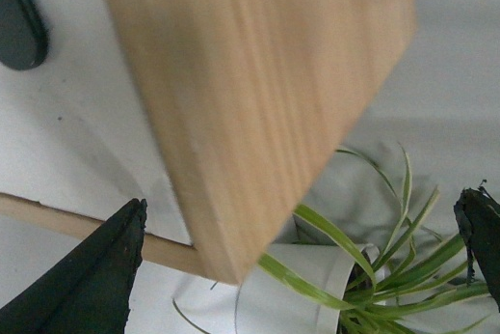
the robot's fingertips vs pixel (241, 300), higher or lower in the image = higher
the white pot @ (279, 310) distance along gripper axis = 16.8 cm
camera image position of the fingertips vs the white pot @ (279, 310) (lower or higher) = higher
